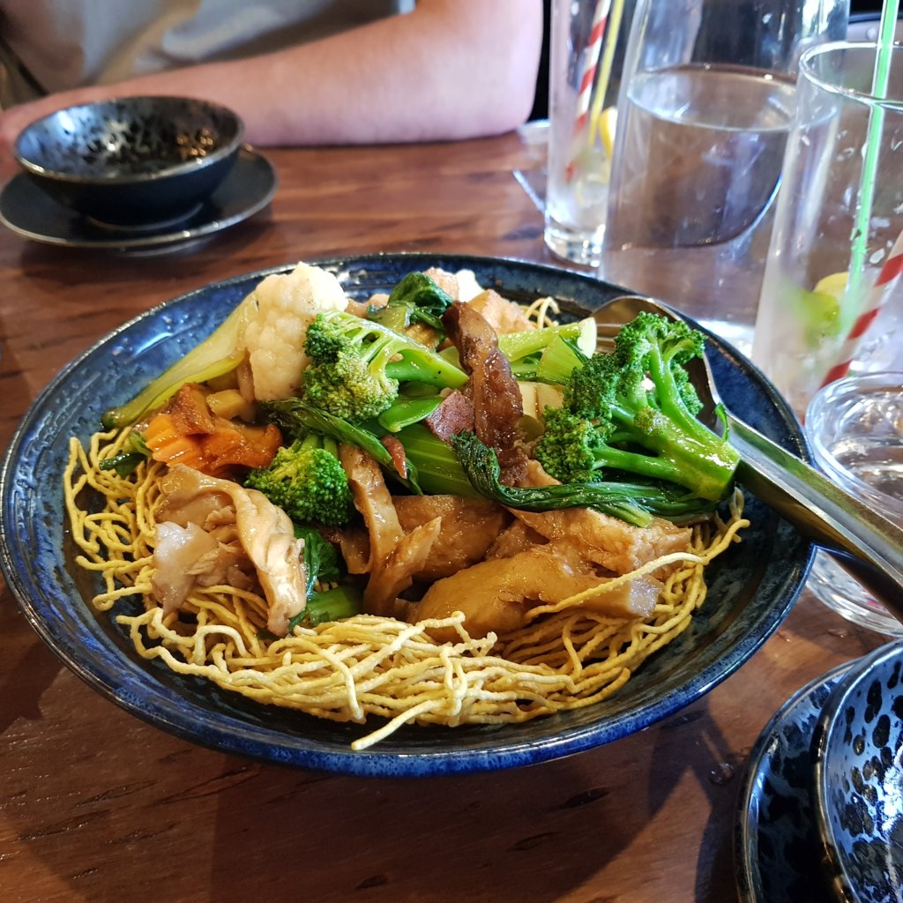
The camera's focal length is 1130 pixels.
| measured depth of the green leafy vegetable seen at 414,303 | 40.4 cm |
| depth to the cauliflower floret seen at 287,326 | 37.6 cm |
| the soy meat slice seen at 529,588-the small black bowl seen at 133,158 closer to camera | the soy meat slice |
